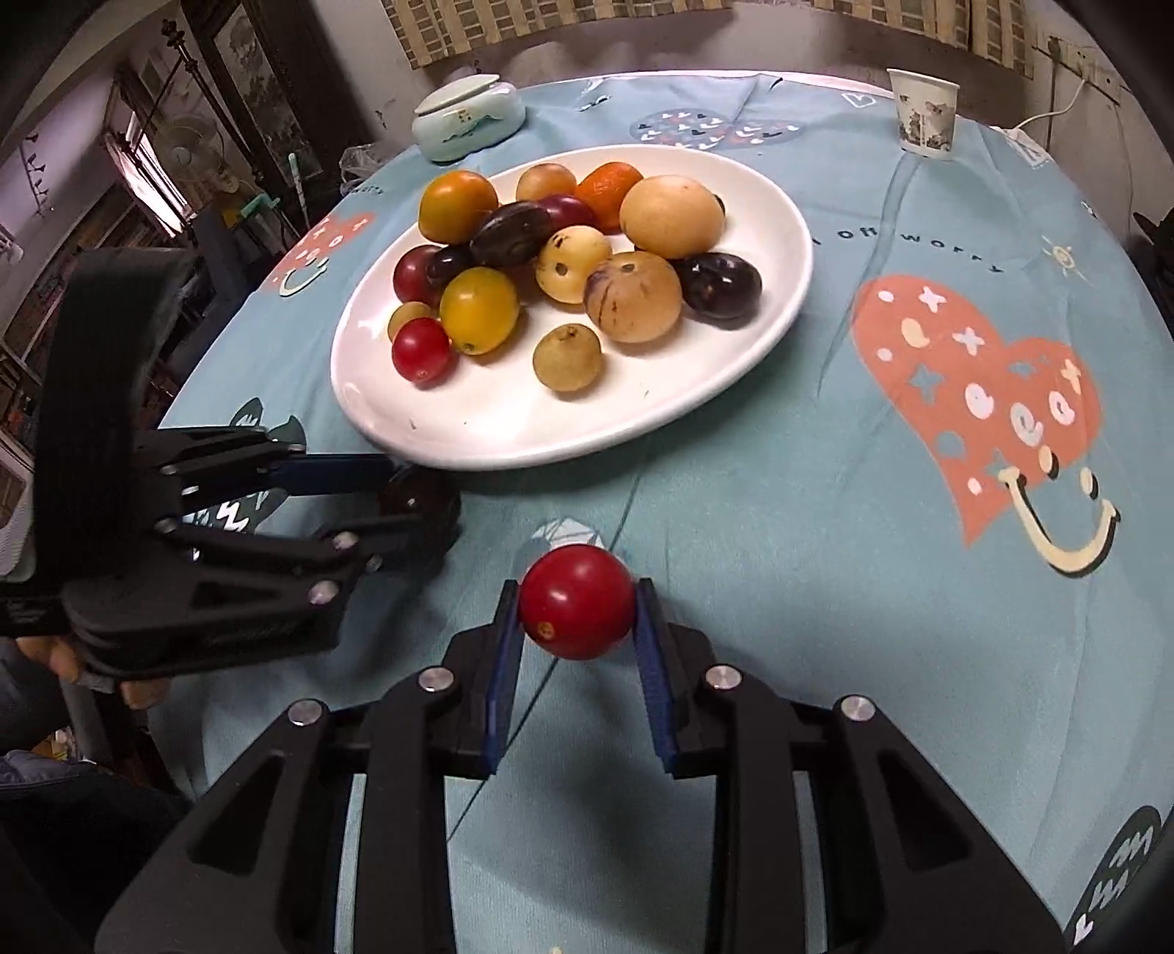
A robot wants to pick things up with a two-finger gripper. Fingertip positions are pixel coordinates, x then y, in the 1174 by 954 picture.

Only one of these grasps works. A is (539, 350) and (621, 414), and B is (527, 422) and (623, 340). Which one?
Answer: A

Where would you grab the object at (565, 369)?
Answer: [[508, 367], [647, 407]]

